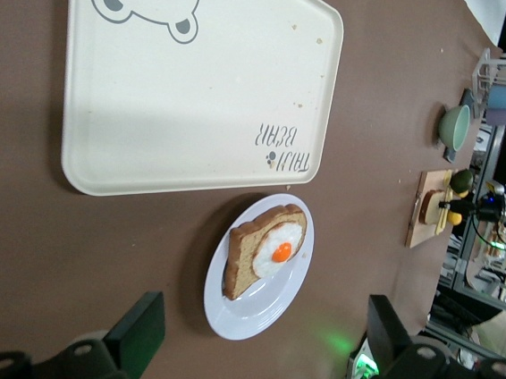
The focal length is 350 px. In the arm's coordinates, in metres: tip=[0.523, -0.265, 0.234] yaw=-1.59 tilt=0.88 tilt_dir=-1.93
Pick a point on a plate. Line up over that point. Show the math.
Plate: pixel (255, 315)
Where the gripper would land: (78, 195)
Offset right in the image ≈ 0.186 m
Offset up in the image ≈ -0.247 m
Image right, in the arm's axes = (cos(yaw), sin(yaw)) = (cos(-1.59), sin(-1.59)) = (-0.019, -1.000)
Image up, in the arm's axes = (-sin(yaw), cos(yaw)) = (1.000, -0.019)
Move = offset right * image right + offset up * image up = 0.186 * (-0.019, -1.000) + (-0.247) * (1.000, -0.019) = (-0.251, -0.181) m
New position = tip + move = (0.523, -0.265) + (-0.251, -0.181) = (0.272, -0.446) m
Length of the move = sqrt((-0.251)^2 + (-0.181)^2) = 0.309 m
Lined up before the move (within 0.02 m)? 0.309 >= 0.02, so no
